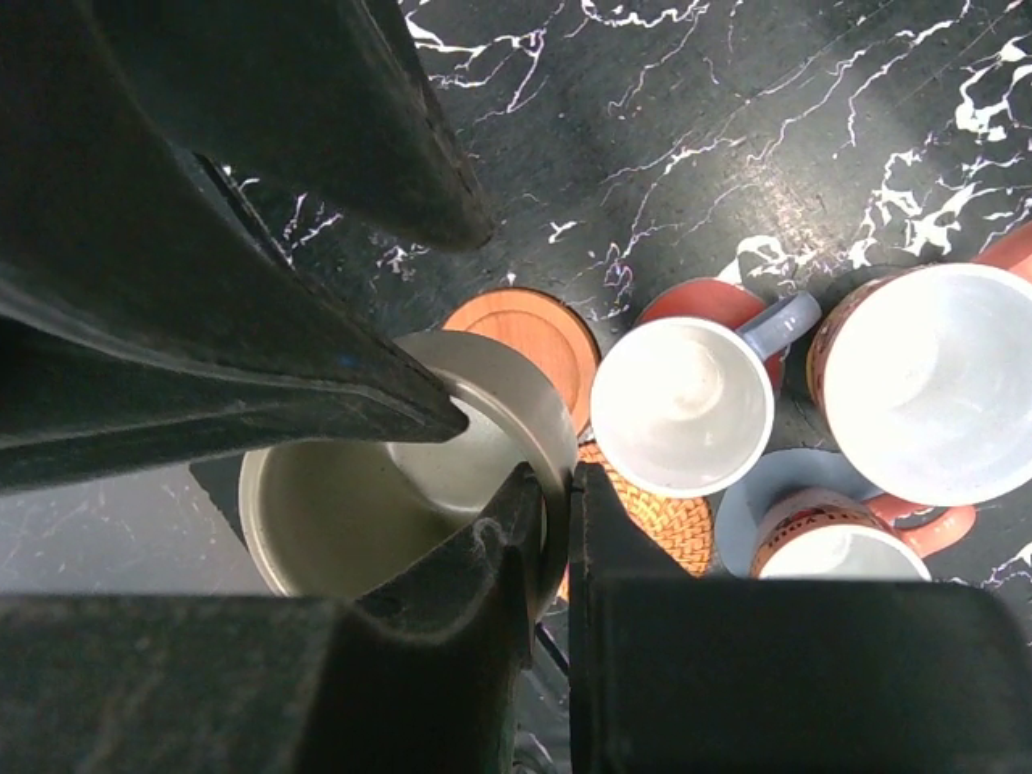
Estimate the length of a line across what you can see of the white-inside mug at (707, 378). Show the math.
Physical span ≈ 6.4 cm
Edge pixels: (697, 319), (726, 485)
Apparent span = sqrt((726 - 697)^2 + (485 - 319)^2) = 169 px
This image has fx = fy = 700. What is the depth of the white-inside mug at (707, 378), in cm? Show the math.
Distance from the camera = focal length * physical span / apparent span = 700 * 6.4 / 169 = 26.5 cm
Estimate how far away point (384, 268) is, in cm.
36.7
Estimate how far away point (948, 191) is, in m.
0.317
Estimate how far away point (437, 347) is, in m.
0.139
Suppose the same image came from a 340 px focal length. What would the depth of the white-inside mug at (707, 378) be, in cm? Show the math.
Distance from the camera = focal length * physical span / apparent span = 340 * 6.4 / 169 = 12.9 cm
